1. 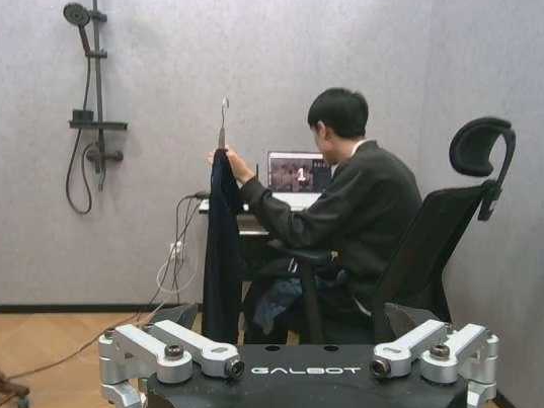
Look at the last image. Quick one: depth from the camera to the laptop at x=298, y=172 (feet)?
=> 7.0
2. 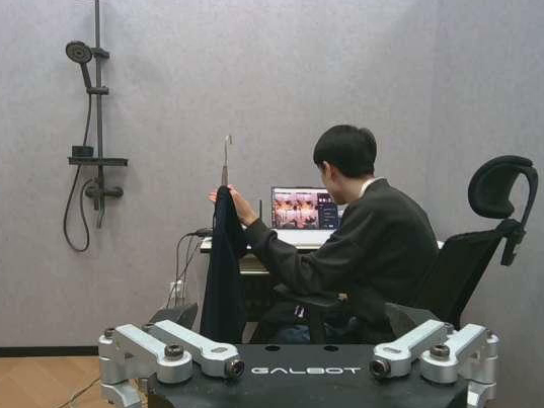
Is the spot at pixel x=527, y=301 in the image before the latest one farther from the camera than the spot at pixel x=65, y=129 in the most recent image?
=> no
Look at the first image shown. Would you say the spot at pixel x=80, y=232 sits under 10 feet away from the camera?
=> yes
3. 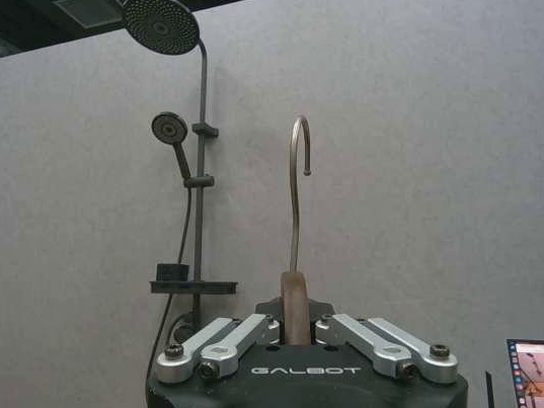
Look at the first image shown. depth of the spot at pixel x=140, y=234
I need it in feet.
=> 7.6
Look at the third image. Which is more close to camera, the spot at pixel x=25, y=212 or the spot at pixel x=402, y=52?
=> spot at pixel x=402, y=52
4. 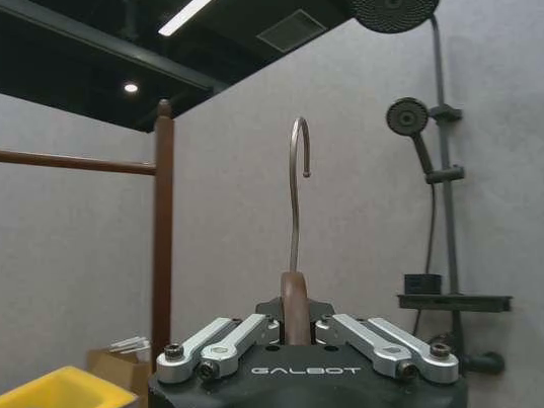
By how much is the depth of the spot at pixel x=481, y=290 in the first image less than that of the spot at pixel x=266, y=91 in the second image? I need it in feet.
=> 1.4
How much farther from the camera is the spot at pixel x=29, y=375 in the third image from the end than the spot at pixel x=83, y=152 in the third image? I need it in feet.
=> 1.1
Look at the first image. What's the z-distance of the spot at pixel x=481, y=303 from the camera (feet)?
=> 5.7
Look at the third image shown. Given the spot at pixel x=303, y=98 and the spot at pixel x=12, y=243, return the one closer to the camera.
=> spot at pixel x=303, y=98
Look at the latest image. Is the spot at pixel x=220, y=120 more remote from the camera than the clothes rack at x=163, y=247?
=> yes
